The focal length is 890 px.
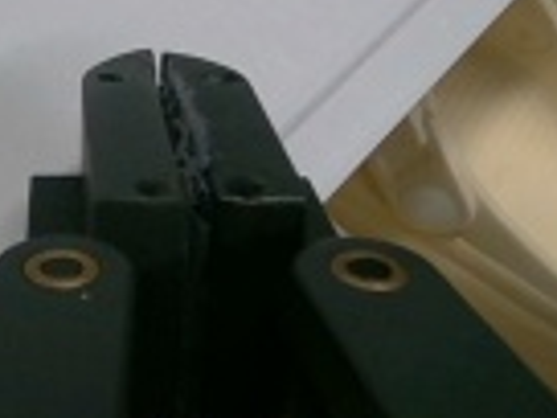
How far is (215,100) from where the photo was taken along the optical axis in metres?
0.092

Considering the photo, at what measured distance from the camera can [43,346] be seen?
6.3 centimetres

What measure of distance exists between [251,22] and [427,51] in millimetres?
27

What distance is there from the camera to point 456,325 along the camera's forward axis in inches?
2.83

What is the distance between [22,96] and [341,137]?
38 millimetres

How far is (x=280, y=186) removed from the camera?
0.267ft

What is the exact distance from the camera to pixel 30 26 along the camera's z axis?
10.7cm

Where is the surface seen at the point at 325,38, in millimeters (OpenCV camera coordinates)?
(6, -24, 130)

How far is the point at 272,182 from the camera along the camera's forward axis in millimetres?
82

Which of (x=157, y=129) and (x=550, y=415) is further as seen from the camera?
(x=157, y=129)

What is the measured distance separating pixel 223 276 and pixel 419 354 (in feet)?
0.066

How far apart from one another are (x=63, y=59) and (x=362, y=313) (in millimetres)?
48

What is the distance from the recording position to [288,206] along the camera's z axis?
80mm

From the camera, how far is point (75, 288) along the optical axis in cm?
7.0

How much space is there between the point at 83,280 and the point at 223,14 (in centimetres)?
6.3

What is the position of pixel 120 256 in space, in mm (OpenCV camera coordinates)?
(-13, 4, 74)

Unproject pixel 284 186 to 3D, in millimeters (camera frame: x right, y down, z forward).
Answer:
(0, -2, 81)

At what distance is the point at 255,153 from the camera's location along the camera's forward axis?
85 mm
